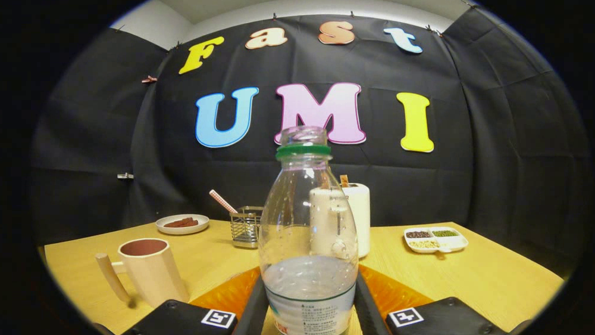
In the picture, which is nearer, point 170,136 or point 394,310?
point 394,310

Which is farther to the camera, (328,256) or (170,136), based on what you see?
(170,136)

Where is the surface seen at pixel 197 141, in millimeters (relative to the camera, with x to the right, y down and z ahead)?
(-469, -151, 832)

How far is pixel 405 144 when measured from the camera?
64.6 cm

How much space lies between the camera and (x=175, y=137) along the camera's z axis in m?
0.873

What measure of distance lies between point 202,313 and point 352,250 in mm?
89

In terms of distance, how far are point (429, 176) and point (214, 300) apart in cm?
76.7

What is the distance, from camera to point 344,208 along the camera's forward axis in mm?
98

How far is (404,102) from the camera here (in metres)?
0.661

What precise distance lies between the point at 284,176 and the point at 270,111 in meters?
0.719

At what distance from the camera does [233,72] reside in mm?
837

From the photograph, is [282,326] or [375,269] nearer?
[282,326]

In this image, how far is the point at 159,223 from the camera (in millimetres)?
545

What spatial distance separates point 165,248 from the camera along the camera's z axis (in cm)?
18.3

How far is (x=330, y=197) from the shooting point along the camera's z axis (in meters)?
0.097

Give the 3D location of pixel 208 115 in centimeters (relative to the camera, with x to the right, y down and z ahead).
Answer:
(-42.1, -28.8, 83.2)

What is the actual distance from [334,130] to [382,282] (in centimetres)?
66.1

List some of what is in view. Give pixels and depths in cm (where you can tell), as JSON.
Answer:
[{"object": "clear plastic bottle", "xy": [308, 253]}, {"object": "white cylinder", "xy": [360, 217], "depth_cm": 33.3}, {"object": "small plate", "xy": [183, 224]}, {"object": "divided dish", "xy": [435, 239], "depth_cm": 32.3}, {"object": "wire holder", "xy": [245, 226]}, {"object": "cream cup", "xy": [150, 271]}]
